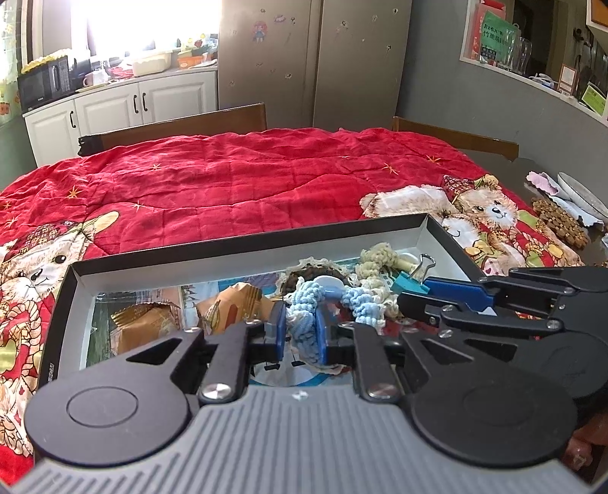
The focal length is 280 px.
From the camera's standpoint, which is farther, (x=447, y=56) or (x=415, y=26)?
(x=415, y=26)

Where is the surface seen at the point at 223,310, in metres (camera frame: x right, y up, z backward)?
(-0.044, -0.039, -0.154)

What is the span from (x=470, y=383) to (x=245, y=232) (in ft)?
0.785

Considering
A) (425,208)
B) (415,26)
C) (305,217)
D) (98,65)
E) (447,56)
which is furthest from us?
(98,65)

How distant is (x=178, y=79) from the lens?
1270mm

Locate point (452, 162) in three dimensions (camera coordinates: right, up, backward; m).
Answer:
(0.272, 0.143, -0.444)

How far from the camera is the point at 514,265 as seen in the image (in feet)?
0.833

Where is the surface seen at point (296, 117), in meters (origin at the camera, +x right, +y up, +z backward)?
(-0.023, 0.581, -1.241)

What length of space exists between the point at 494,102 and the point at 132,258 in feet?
3.958

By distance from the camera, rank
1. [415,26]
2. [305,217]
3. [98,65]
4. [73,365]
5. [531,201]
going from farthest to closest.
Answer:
[98,65]
[415,26]
[531,201]
[305,217]
[73,365]

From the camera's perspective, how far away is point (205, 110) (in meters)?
1.419

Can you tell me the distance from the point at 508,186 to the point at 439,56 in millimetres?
951

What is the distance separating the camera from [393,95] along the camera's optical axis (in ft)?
4.184

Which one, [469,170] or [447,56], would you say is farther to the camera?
[447,56]

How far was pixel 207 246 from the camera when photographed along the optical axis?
0.200 metres

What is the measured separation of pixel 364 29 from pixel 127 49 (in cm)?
156.2

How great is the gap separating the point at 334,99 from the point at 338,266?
1237 mm

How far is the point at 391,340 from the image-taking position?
3.53 inches

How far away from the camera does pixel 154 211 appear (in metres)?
0.286

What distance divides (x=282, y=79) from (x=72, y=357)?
1.271 m

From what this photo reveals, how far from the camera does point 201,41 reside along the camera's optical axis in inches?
51.16

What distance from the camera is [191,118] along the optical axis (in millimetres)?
558

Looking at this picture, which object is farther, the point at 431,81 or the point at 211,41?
the point at 211,41
